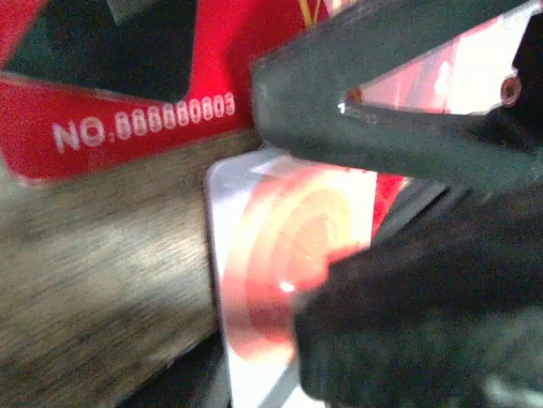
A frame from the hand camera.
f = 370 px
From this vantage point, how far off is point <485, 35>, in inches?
~5.9 in

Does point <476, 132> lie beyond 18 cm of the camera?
no

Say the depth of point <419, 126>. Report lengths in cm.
~6.7 cm

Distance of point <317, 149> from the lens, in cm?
~6.4 cm

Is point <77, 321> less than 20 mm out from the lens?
no

